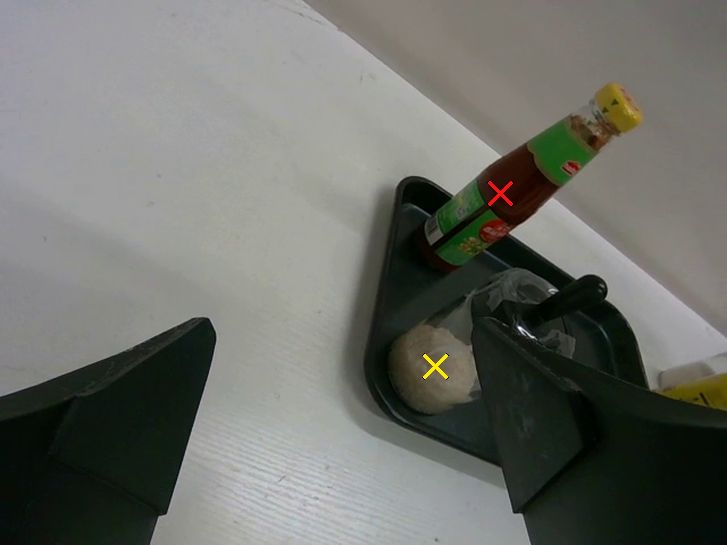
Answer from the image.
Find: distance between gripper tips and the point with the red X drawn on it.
Around 23.1 centimeters.
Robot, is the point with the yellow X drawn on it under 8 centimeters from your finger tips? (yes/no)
No.
